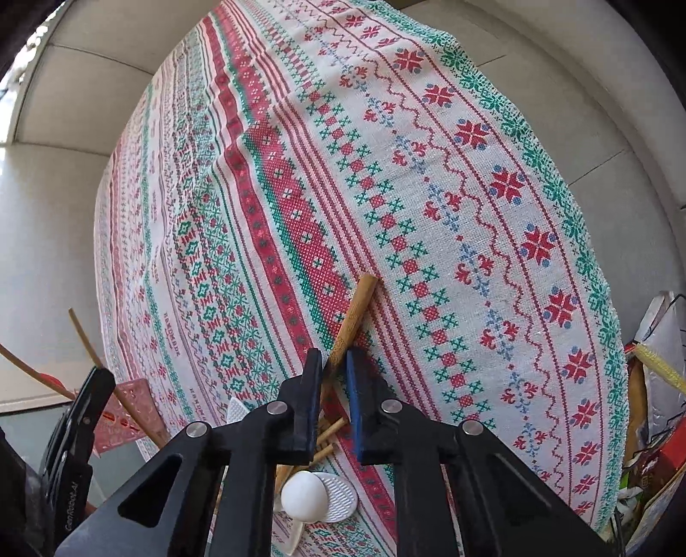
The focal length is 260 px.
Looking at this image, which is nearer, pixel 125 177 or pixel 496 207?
pixel 496 207

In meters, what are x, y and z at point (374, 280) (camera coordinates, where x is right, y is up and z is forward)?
(0.018, 0.004, 0.116)

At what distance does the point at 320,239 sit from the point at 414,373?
0.080 meters

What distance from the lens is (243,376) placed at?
0.163m

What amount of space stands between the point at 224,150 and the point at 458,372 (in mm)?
197

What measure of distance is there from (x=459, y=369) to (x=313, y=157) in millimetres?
129

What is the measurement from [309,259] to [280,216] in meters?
0.031

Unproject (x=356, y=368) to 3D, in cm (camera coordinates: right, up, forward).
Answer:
(0.9, -3.3, 10.6)

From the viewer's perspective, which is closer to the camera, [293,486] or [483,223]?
[483,223]

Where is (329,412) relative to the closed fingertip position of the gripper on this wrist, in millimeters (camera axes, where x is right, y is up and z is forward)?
(-4, -32, 5)

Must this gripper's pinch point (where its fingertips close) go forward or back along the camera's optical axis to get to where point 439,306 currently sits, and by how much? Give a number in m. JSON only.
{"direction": "back", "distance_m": 0.022}

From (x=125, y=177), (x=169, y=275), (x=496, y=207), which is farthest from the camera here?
(x=125, y=177)

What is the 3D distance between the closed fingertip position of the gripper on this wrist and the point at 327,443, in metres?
0.054

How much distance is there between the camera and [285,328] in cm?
14.4

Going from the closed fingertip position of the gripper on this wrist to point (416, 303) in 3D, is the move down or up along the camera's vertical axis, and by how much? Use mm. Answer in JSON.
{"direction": "up", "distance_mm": 30}

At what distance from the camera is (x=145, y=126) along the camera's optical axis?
262 millimetres

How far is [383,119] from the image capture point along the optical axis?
11.1 centimetres

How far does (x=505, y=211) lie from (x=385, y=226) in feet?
0.180

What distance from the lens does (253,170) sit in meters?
0.149

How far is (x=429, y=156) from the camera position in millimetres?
103

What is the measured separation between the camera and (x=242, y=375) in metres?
0.163

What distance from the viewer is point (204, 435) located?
63 millimetres

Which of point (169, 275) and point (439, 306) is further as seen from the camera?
point (169, 275)

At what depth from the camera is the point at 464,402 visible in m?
0.102

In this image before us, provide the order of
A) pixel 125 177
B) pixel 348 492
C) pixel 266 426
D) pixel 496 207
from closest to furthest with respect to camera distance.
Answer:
pixel 266 426, pixel 496 207, pixel 348 492, pixel 125 177

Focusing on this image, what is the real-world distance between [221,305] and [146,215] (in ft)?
0.609

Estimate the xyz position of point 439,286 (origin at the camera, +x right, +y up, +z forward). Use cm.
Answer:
(4.5, 0.1, 10.7)
